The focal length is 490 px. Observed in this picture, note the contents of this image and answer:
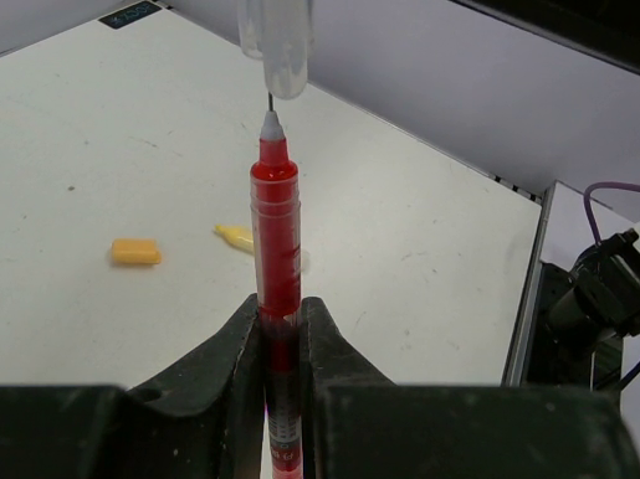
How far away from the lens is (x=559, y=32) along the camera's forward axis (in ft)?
0.272

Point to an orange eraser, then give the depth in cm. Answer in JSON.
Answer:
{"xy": [136, 252], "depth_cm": 44.9}

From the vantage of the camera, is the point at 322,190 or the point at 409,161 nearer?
the point at 322,190

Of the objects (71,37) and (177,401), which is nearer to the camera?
(177,401)

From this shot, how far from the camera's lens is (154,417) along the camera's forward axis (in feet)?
0.135

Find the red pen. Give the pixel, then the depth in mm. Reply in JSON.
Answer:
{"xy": [274, 262], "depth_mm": 100}

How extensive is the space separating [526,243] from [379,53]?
0.350m

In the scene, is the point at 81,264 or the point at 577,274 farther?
the point at 577,274

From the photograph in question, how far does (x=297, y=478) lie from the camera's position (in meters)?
0.143

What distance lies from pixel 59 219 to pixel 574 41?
486 millimetres

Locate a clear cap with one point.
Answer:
(277, 25)

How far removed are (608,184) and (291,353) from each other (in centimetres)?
73.0

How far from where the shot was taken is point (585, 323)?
1.650ft

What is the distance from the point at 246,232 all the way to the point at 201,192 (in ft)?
0.257

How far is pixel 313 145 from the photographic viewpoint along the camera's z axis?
654mm

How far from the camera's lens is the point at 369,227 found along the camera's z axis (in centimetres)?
58.5

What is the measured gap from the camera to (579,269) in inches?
18.98

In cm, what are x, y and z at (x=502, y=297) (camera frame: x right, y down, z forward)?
(21.3, 6.8, 57.3)

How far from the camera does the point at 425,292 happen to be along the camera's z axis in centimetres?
54.4

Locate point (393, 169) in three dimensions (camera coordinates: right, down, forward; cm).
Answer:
(9.9, -9.5, 66.9)
